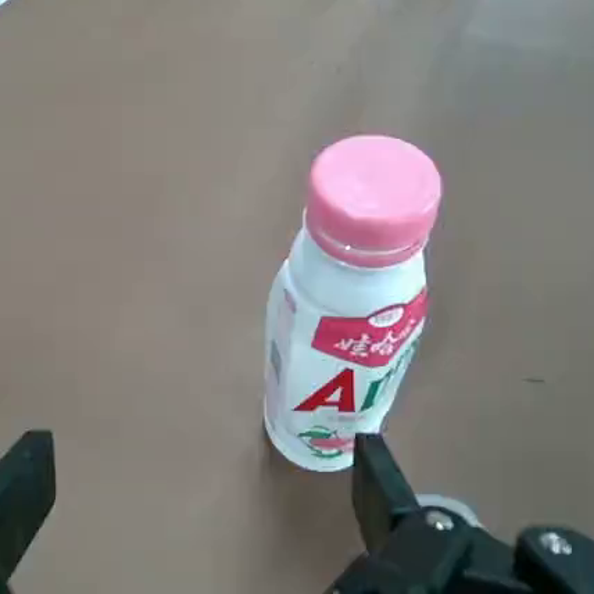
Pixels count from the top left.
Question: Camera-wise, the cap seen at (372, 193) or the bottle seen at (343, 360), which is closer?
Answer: The cap.

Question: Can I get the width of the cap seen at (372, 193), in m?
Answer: Roughly 0.038 m.

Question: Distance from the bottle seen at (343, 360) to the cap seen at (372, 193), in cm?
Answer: Roughly 7.1 cm.

